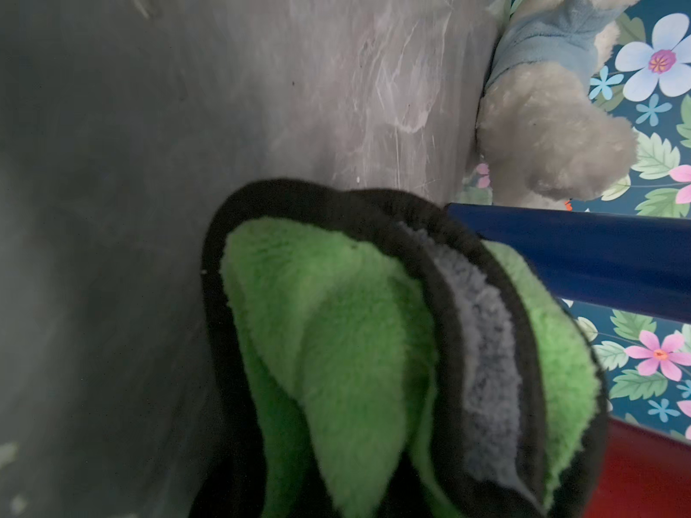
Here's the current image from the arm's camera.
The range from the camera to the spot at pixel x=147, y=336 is 7.0 centimeters.
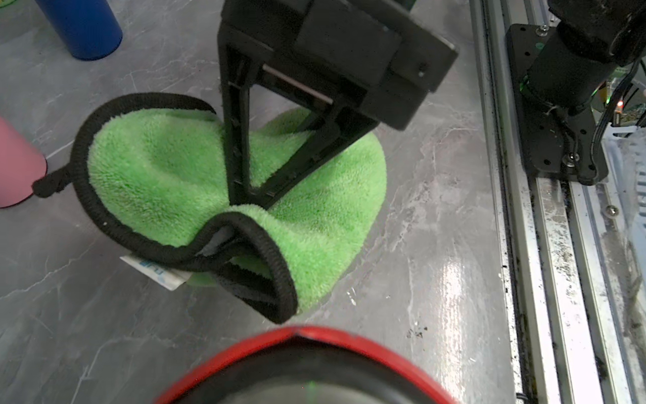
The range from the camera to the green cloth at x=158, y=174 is 14.5 centimeters.
